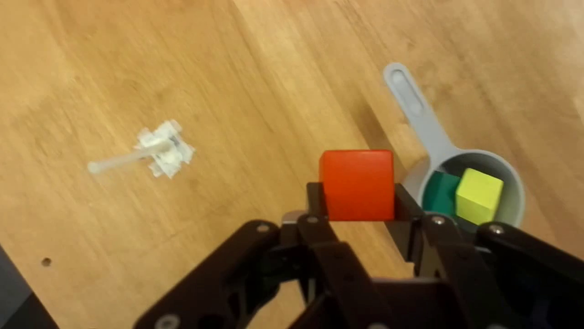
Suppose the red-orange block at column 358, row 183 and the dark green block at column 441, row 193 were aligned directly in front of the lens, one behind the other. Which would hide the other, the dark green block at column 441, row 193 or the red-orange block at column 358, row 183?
the red-orange block
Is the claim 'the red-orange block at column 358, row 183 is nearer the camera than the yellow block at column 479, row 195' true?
yes
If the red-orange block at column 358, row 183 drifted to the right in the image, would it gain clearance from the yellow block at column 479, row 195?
no
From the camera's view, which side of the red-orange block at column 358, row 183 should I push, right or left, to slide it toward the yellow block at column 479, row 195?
left
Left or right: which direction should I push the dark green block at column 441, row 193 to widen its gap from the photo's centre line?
right
